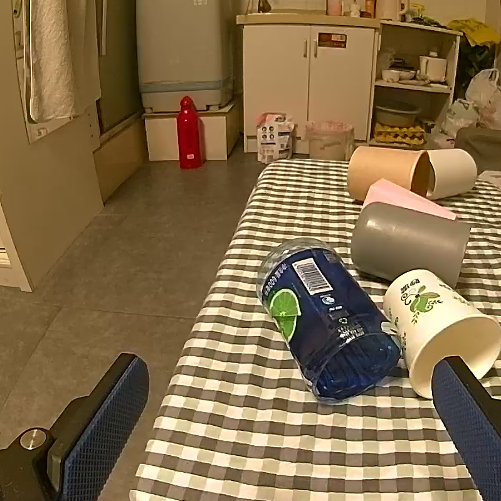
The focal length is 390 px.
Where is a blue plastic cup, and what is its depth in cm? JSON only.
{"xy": [325, 320], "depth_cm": 23.0}
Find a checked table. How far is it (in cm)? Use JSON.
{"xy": [366, 458], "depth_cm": 21.1}
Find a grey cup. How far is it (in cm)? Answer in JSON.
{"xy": [407, 247], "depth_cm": 32.2}
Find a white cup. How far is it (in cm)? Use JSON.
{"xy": [454, 172], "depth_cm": 49.7}
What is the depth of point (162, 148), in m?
2.04
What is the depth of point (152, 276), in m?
1.20
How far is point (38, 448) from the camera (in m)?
0.06
